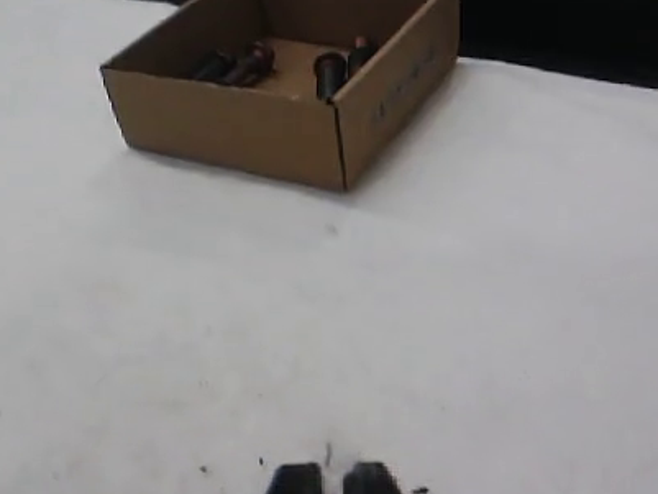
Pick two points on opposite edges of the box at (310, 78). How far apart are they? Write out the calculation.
Actual size ~ 18.3 cm
Opposite edges: (109, 62), (438, 89)
Size in the image = sqrt((438 - 109)**2 + (89 - 62)**2) = 330 px
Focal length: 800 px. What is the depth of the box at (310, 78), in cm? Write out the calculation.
Distance = focal length * actual size / size in the image = 800 * 18.3 / 330 = 44.4 cm
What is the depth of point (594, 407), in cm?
29.7
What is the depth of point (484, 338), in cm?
32.6
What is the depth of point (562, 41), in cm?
51.2
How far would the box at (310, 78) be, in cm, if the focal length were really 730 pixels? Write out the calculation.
Distance = focal length * actual size / size in the image = 730 * 18.3 / 330 = 40.5 cm
